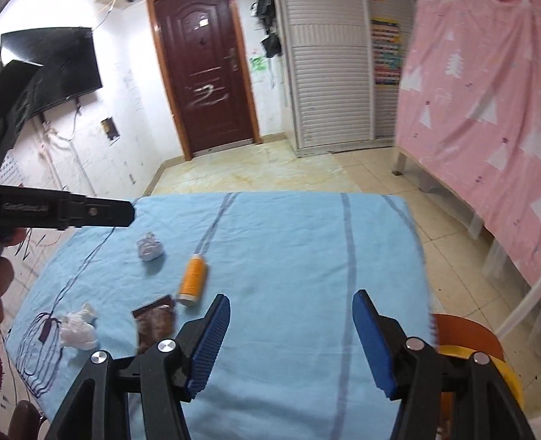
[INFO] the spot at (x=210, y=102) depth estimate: 92.4 inches.
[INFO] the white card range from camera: Can't see any white card.
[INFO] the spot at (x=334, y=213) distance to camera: 11.4 inches.
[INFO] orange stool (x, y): (x=464, y=330)
